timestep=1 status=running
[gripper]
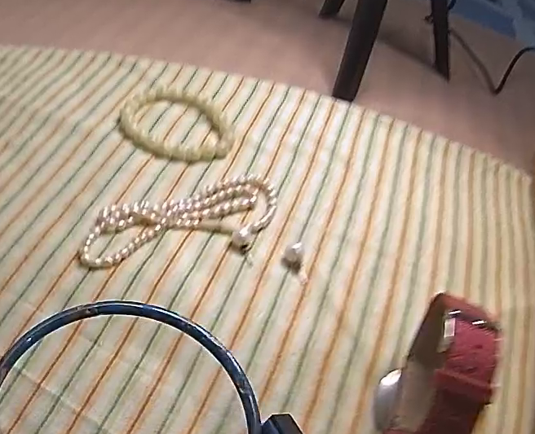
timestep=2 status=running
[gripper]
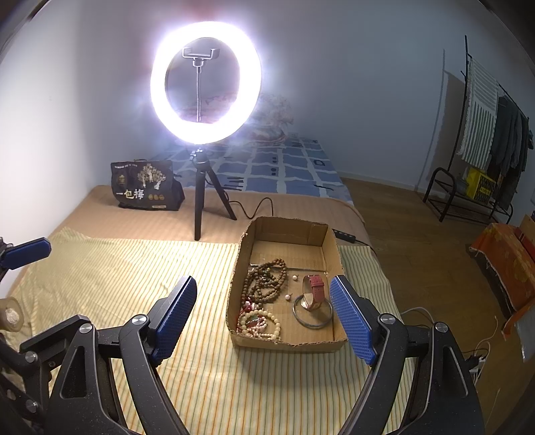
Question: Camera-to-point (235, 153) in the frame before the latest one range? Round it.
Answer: 26 cm.

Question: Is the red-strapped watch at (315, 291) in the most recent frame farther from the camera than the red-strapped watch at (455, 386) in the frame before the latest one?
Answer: Yes.

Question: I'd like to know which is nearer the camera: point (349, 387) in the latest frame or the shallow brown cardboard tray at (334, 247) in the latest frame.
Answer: Point (349, 387) in the latest frame.

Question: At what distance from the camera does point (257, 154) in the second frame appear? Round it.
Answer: 103 cm.

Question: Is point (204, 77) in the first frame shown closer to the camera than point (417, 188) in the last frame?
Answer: Yes.

